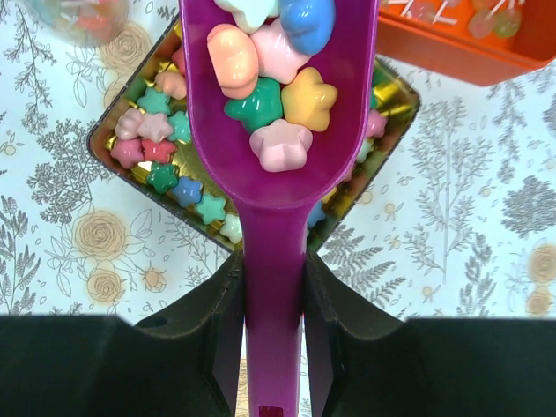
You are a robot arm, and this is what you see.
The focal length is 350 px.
Distance of the spot at pixel 492,221 from camera < 0.4 meters?
1) No
2) Yes
Answer: 2
Depth check: is the spot at pixel 218,171 in front of the spot at pixel 502,240 from the camera's point of view?
1) Yes
2) No
Answer: 1
How far off is the spot at pixel 379,55 from whoever took this picture?
1) 0.29 meters
2) 1.28 meters
3) 0.14 meters
4) 0.61 meters
Answer: 1
The spot at pixel 495,257 and the spot at pixel 47,156: which is further from the camera?
1) the spot at pixel 47,156
2) the spot at pixel 495,257
Answer: 2
What is the distance between the camera and the spot at pixel 198,253?
1) 0.17 meters
2) 0.29 meters
Answer: 2
If you stretched a string from the spot at pixel 198,253 straight to the spot at pixel 502,240, how long would it be?
1) 0.54 meters
2) 1.03 meters
3) 0.28 meters
Answer: 3
